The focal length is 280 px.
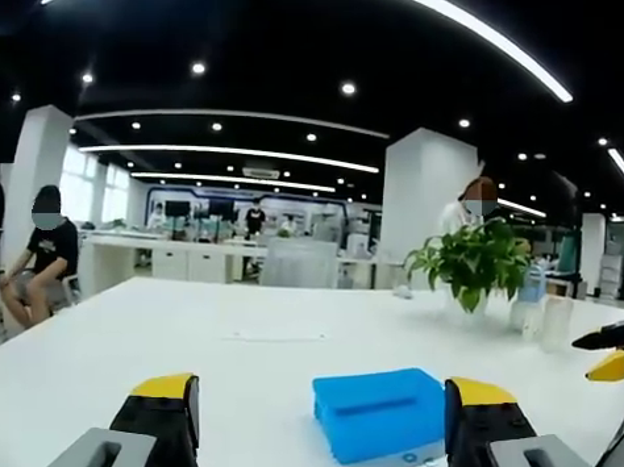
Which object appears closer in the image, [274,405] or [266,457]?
[266,457]

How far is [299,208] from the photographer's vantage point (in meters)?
5.152

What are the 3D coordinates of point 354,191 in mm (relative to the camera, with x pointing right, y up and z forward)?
(814, 807, 5238)

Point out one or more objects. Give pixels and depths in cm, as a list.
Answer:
- potted plant [474, 259]: 64.8 cm
- blue container [379, 415]: 31.1 cm

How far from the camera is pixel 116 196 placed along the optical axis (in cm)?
488.2

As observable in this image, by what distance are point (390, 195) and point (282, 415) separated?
3.838 m

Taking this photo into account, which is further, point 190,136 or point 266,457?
point 190,136

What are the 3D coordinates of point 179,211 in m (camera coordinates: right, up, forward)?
(-2.560, 0.451, 4.945)

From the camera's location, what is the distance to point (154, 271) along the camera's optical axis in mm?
2380

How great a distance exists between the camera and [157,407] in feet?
0.224

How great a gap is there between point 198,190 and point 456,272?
5.276 m

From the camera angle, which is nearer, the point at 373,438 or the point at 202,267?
the point at 373,438

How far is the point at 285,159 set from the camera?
5097mm

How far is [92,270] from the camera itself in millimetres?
2209

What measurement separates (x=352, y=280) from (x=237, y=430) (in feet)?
11.794

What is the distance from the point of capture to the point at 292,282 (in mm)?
1703

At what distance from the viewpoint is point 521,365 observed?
1.388 feet

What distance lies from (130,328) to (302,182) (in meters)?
4.882
